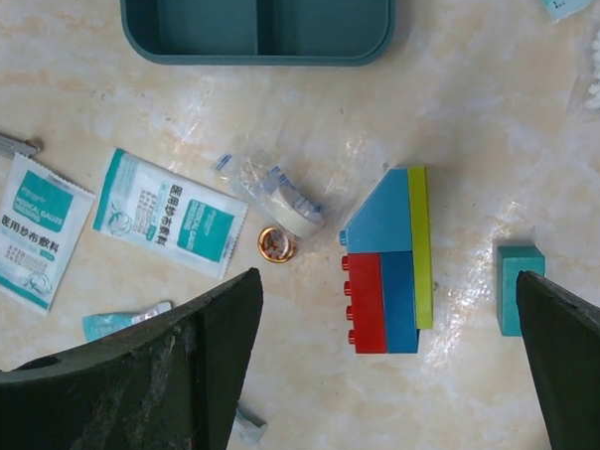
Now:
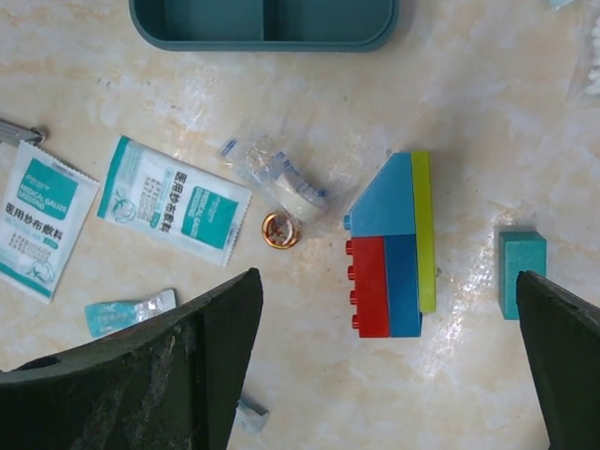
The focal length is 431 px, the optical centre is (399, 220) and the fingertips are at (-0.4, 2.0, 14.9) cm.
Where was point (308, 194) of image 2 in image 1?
[303, 209]
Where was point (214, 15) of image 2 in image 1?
[208, 28]
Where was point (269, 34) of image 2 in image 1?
[264, 48]
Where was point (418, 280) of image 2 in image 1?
[415, 297]
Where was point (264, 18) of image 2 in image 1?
[258, 32]
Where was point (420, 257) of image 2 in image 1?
[417, 274]
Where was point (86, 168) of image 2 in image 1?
[82, 180]
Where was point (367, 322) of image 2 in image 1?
[363, 338]
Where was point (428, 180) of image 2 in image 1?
[425, 195]
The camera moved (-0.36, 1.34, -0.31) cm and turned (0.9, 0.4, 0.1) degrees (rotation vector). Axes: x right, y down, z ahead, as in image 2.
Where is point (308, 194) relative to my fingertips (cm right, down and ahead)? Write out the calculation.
Match in image 1: (303, 209)
Lens distortion: small
With the camera's turn undone = (303, 209) rotated by (-0.9, -0.4, -0.1) degrees = (300, 216)
Parallax in y = 216 - 194 = 22 px
Pixels from centre = 216 - 220 = -4 px
Depth = (focal length · move down - pixels from centre · move ahead) / parallax = (431 · 1.34 - (-4) · (-0.31)) / 22 = (577.54 - 1.24) / 22 = 576.3 / 22 = 26.2 cm
Right of the camera = (x - centre x) · depth / focal length = (308 - 399) · 26.2 / 431 = -5.5 cm
Down from the camera = (y - centre y) · depth / focal length = (194 - 220) · 26.2 / 431 = -1.6 cm
Offset = (right, down, depth) - fingertips = (-5.5, -1.6, 26.2) - (-0.4, 2.0, 14.9) = (-5.1, -3.6, 11.3) cm
Between the fingers? no
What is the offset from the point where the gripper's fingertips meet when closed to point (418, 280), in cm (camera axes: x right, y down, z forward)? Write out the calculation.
Match in image 1: (415, 297)
Lens distortion: small
With the camera's turn undone = (415, 297) rotated by (-0.9, -0.4, -0.1) degrees = (412, 304)
Parallax in y = 304 - 280 = 24 px
Pixels from centre = 304 - 220 = 84 px
Depth = (focal length · move down - pixels from centre · move ahead) / parallax = (431 · 1.34 - 84 · (-0.31)) / 24 = (577.54 - (-26.04)) / 24 = 603.58 / 24 = 25.1 cm
Right of the camera = (x - centre x) · depth / focal length = (418 - 399) · 25.1 / 431 = 1.1 cm
Down from the camera = (y - centre y) · depth / focal length = (280 - 220) · 25.1 / 431 = 3.5 cm
Offset = (right, down, depth) - fingertips = (1.1, 3.5, 25.1) - (-0.4, 2.0, 14.9) = (1.5, 1.5, 10.2) cm
Between the fingers? no
